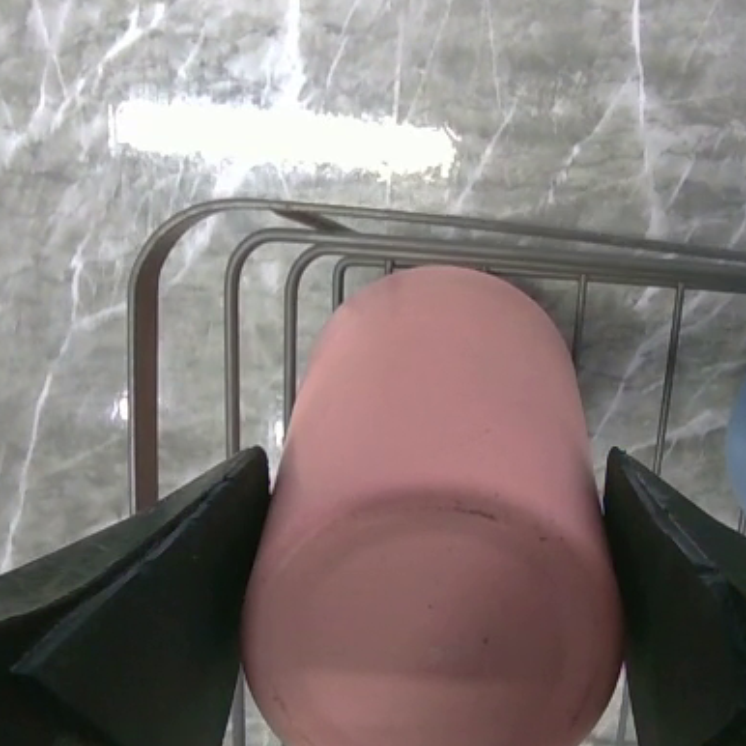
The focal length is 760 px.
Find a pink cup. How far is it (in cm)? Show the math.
Pixel: (435, 623)
Edges: (263, 535), (602, 535)
Span in pixels = 602 - 263 = 339 px
True span ≈ 5.3 cm
Distance = focal length * true span / span in pixels = 760 * 5.3 / 339 = 11.9 cm
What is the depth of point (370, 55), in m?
0.245
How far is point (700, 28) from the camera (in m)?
0.235
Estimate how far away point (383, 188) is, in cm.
25.5
